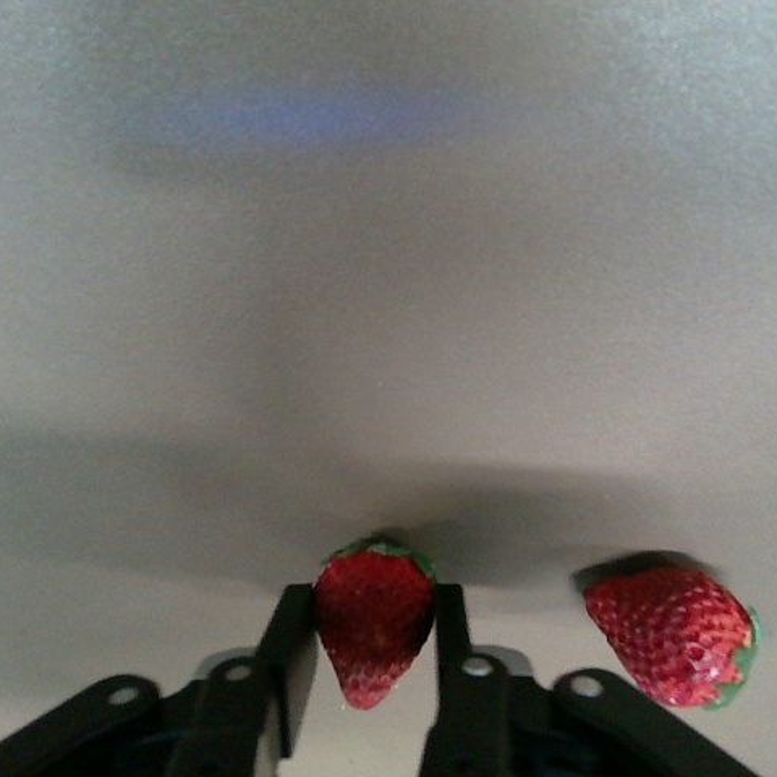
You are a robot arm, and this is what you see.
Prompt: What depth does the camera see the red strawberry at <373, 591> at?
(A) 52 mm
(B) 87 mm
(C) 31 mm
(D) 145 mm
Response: (D) 145 mm

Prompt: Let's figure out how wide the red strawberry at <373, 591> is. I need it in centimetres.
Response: 2.8 cm

